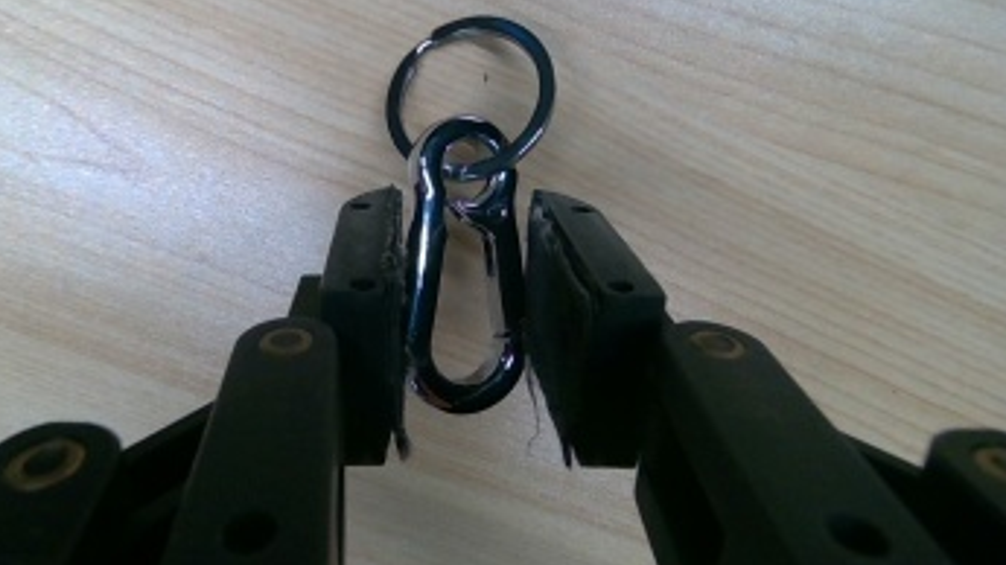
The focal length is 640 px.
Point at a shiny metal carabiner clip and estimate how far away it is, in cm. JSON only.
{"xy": [470, 394], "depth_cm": 10.1}
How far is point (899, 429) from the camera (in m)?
0.132
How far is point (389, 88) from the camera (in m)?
0.116
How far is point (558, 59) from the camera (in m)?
0.115
